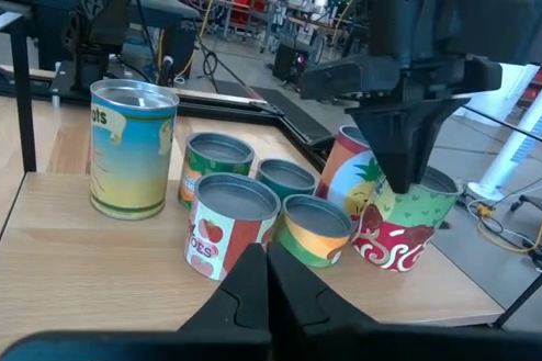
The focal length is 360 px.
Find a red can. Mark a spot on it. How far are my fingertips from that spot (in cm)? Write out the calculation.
Where the fingertips would meet: pixel (259, 260), depth ≈ 10.9 cm
Red can: pixel (417, 200), depth ≈ 28.5 cm
Ahead = object depth - fingertip depth = 28.5 - 10.9 = 17.6 cm
Right of the fingertips ≈ 14.5 cm
Down from the fingertips ≈ -1.8 cm
Total distance = √(ahead² + right² + down²) = √(17.6² + 14.5² + (-1.8)²) = 22.9 cm
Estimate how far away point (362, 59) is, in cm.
21.2
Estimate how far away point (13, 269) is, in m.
0.236
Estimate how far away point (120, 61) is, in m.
0.632
